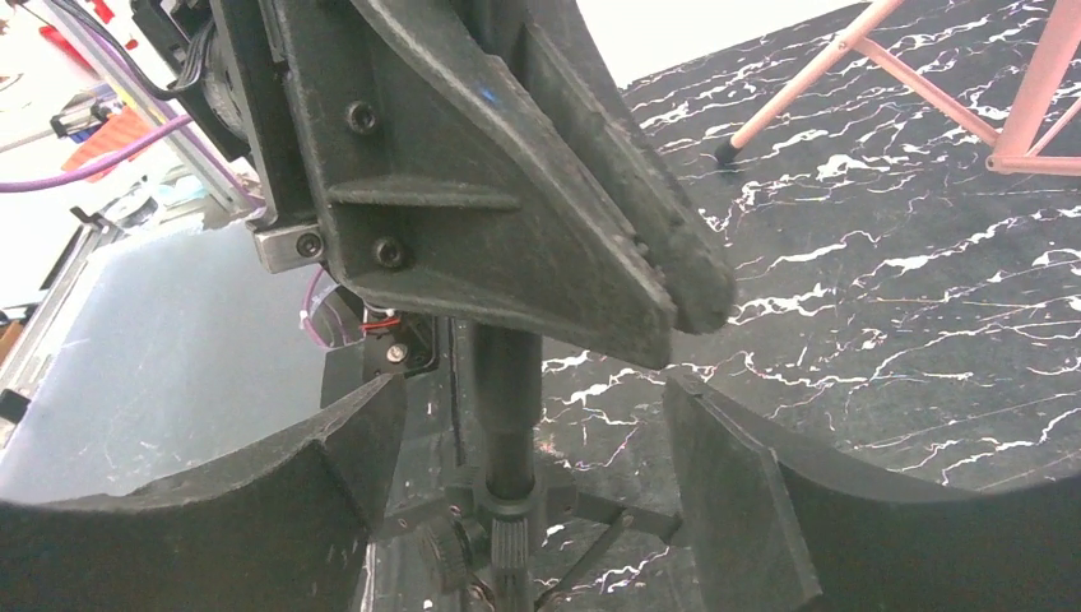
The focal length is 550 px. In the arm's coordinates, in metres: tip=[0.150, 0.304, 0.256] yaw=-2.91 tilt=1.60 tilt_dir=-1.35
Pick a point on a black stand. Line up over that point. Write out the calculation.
Black stand: pixel (511, 496)
Spot straight below the gripper: (534, 382)
Error right in the image ≈ -0.015 m
Error up in the image ≈ -0.018 m
Image right, in the arm's axes = (cos(yaw), sin(yaw)) = (cos(-2.91), sin(-2.91)) = (-0.973, -0.230)
Image up, in the arm's axes = (-sin(yaw), cos(yaw)) = (0.230, -0.973)
Move = error right × image right + error up × image up = -0.015 × (-0.973, -0.230) + (-0.018) × (0.230, -0.973) = (0.010, 0.021) m
New position = tip + move = (0.150, 0.304) + (0.010, 0.021) = (0.160, 0.325) m
Distance to move = √(0.010² + 0.021²) = 0.023 m
Lined up before the move (within 0.02 m)? 0.023 ≥ 0.02, so no
